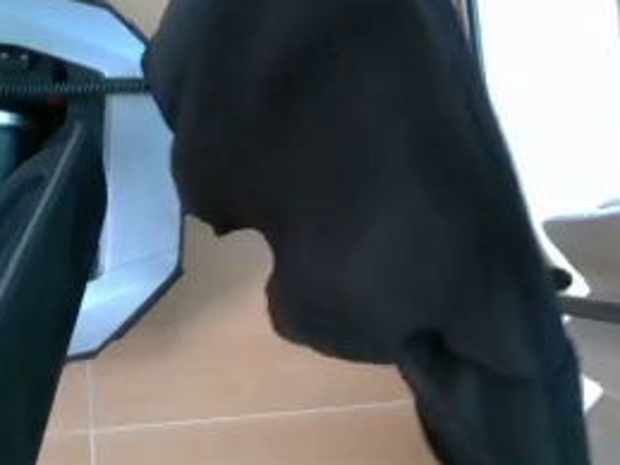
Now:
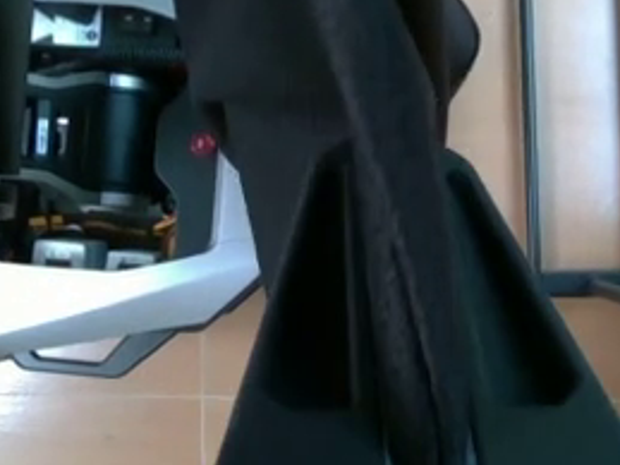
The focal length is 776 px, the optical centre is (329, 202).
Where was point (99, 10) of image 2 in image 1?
out of view
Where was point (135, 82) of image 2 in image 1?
[12, 118]
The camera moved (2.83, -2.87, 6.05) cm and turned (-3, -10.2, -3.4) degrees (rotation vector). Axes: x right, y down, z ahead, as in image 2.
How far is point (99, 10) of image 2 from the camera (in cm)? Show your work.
In image 1: out of view, so can't triangulate
Estimated depth ≈ 96.1 cm
